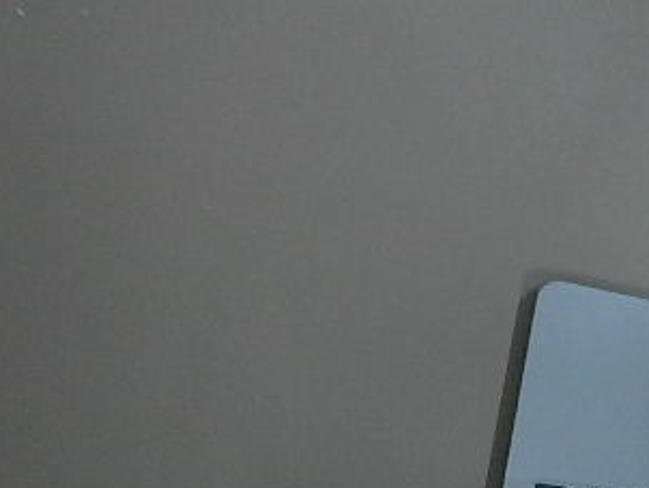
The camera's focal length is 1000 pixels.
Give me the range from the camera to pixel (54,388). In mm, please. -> 402 millimeters from the camera.
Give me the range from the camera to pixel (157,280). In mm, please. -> 414 millimeters from the camera.
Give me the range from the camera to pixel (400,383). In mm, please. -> 436 millimeters from the camera.
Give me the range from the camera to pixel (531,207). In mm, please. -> 455 millimeters from the camera.
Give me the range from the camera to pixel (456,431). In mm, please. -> 442 millimeters from the camera.
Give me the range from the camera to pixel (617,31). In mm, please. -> 470 millimeters from the camera.
